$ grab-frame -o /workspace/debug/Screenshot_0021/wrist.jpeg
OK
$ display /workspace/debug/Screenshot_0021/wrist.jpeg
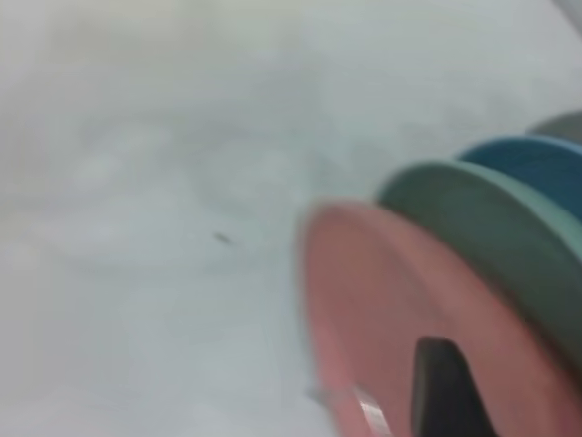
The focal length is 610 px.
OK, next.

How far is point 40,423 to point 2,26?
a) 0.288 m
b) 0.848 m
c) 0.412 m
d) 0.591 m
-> a) 0.288 m
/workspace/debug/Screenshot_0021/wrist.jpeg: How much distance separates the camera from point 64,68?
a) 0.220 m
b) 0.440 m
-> b) 0.440 m
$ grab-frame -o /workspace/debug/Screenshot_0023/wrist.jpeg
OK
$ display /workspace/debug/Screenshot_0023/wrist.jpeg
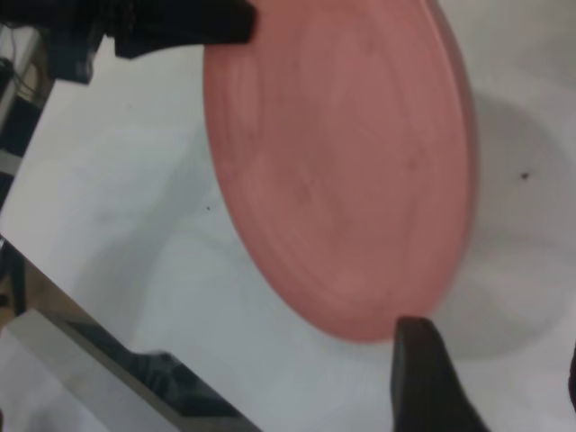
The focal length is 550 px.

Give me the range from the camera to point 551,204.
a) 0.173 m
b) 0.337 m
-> b) 0.337 m
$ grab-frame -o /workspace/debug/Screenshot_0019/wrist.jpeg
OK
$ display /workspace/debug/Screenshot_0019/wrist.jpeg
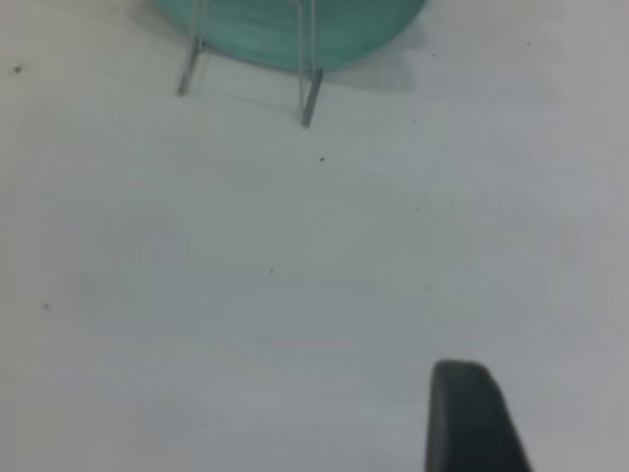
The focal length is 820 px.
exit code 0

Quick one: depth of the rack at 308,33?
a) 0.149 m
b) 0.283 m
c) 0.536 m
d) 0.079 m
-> c) 0.536 m
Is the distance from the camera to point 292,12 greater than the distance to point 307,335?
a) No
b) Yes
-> b) Yes
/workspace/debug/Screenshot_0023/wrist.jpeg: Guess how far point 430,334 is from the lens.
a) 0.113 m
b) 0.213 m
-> a) 0.113 m
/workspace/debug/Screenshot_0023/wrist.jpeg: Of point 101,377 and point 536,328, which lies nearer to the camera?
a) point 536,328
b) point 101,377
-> a) point 536,328
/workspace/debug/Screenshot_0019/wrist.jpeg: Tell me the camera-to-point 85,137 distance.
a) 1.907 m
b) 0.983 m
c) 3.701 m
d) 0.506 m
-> d) 0.506 m
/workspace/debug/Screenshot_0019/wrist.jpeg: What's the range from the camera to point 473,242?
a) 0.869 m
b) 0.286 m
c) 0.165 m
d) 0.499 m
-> d) 0.499 m
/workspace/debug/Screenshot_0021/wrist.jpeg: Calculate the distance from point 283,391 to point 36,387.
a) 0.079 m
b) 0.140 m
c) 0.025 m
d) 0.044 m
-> b) 0.140 m
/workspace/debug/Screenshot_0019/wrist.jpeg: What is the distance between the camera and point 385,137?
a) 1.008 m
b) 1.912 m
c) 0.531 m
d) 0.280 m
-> c) 0.531 m
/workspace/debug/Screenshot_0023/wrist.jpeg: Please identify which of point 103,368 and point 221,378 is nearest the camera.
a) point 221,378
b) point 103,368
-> a) point 221,378
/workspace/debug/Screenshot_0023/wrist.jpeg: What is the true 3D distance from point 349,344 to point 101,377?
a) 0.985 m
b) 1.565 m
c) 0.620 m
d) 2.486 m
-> a) 0.985 m
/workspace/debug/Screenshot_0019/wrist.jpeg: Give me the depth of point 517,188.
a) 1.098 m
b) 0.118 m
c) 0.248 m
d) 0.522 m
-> d) 0.522 m
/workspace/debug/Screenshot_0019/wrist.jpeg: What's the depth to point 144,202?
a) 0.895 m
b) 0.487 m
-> b) 0.487 m
